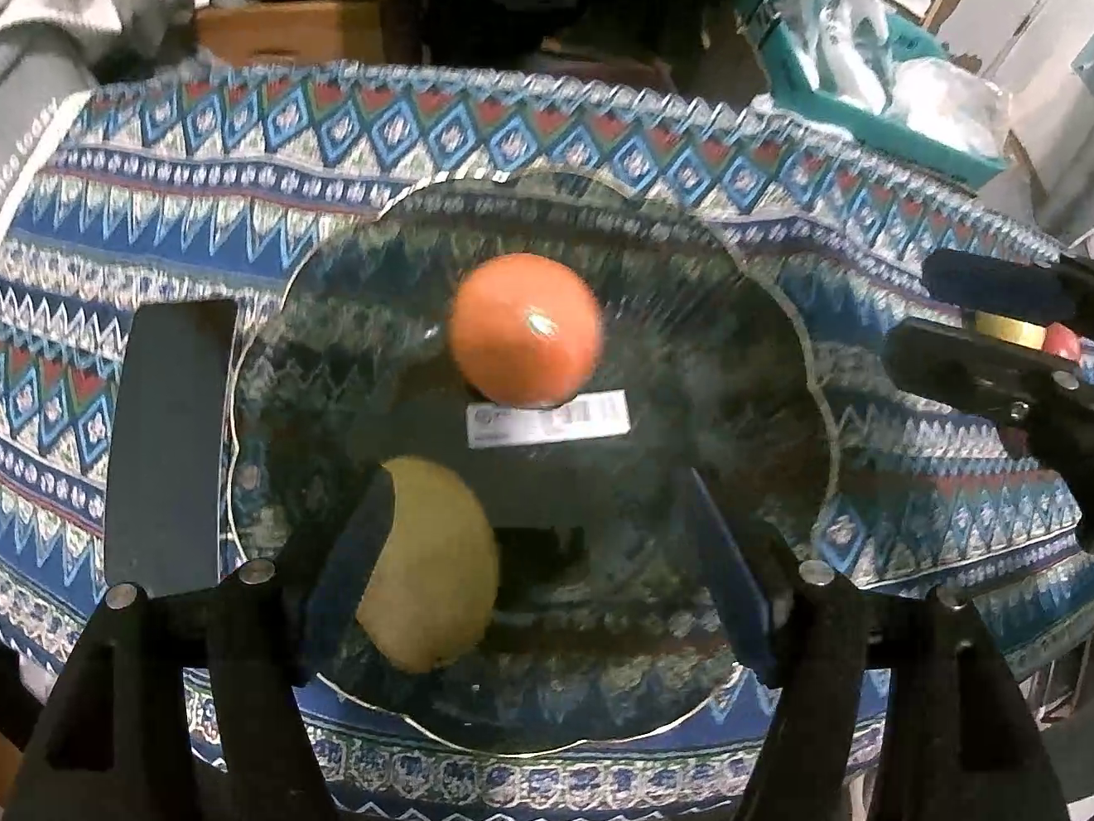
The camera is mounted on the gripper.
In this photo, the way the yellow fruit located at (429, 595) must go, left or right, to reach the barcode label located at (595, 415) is right.
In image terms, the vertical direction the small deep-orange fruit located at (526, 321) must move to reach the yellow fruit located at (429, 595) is down.
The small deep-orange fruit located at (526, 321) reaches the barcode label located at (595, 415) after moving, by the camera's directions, 3.1 cm to the right, 4.2 cm down and 5.0 cm forward.
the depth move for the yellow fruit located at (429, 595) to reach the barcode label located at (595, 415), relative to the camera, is farther
